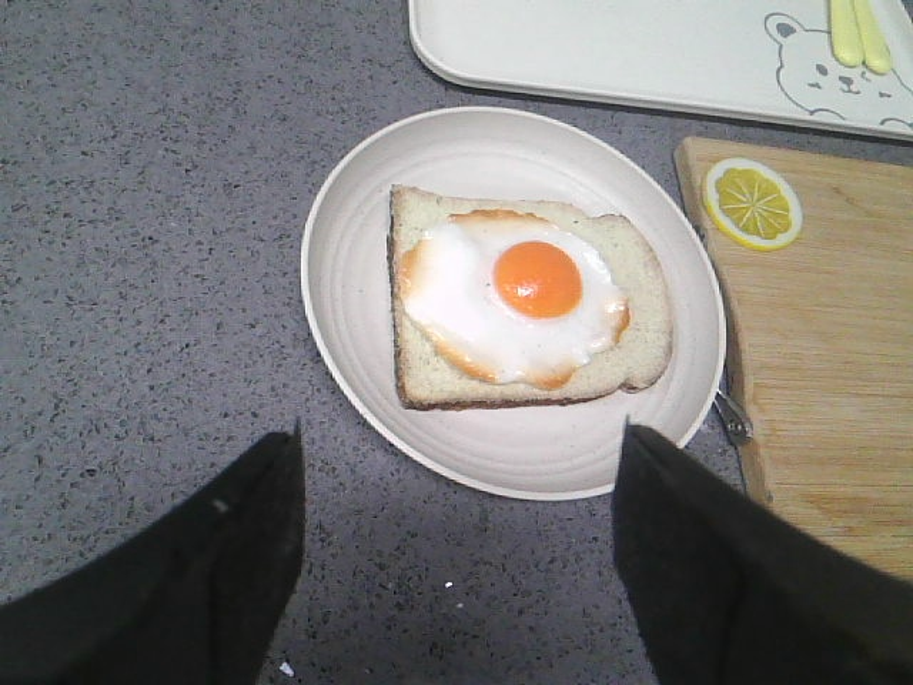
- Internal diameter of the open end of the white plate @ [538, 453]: 0.188 m
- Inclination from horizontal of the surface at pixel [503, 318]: 6°
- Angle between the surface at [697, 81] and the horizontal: 1°
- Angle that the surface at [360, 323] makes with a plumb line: 69°
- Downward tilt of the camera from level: 61°
